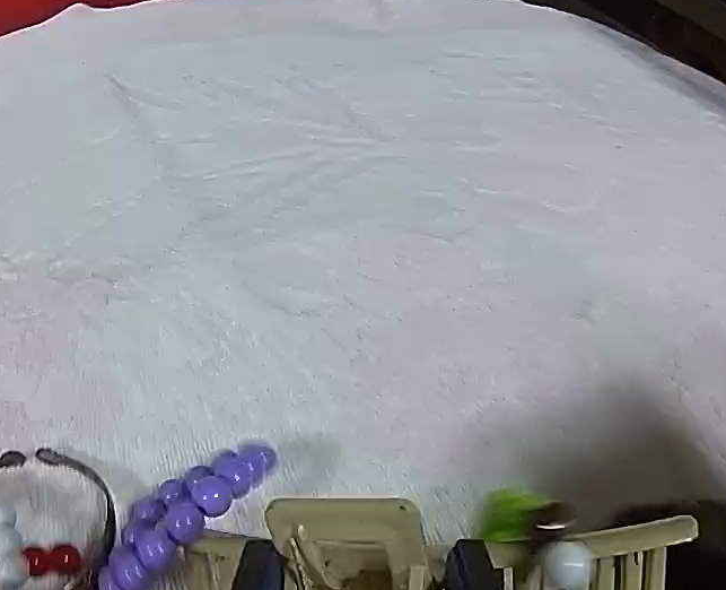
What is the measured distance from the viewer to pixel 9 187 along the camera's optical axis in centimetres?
31.1

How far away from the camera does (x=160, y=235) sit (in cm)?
28.2

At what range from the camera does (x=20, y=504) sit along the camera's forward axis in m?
0.185

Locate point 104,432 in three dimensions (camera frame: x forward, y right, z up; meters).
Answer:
(0.207, -0.083, -0.042)

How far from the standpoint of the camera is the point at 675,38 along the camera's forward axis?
2.798 ft

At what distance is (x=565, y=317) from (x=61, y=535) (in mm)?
205

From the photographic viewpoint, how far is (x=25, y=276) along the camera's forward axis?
10.15 inches

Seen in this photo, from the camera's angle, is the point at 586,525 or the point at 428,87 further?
the point at 428,87

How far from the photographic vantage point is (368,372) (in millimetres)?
238

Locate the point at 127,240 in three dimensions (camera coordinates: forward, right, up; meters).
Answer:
(0.278, -0.098, 0.024)

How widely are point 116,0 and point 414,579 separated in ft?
2.154

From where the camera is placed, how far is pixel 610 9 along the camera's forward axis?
960 mm

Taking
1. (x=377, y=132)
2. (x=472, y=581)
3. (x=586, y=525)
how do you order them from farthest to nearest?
(x=377, y=132)
(x=586, y=525)
(x=472, y=581)

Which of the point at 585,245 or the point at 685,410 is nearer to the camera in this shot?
the point at 685,410

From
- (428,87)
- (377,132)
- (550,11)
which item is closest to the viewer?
(377,132)

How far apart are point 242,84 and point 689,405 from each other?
0.310 metres

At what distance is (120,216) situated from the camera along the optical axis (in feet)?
0.958

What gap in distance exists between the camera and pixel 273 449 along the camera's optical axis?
0.685 ft

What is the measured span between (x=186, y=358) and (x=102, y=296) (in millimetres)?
48

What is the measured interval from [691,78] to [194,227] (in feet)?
1.598

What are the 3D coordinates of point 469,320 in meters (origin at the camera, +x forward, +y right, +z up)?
(0.265, 0.041, -0.009)

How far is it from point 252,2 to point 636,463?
19.28 inches

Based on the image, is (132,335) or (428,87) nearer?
(132,335)
